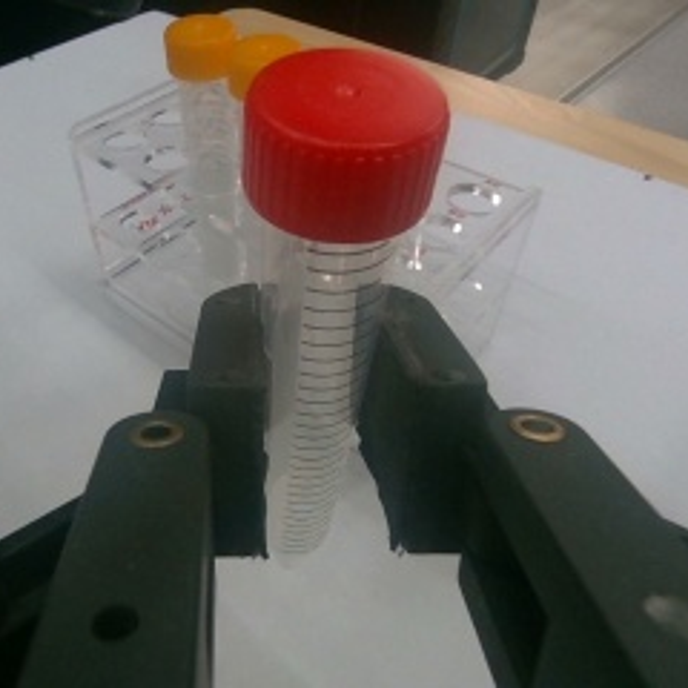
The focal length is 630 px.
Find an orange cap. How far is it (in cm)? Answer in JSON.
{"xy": [202, 35], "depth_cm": 17.3}
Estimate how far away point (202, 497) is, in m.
0.06
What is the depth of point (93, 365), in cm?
25.1
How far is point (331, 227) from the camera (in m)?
0.07
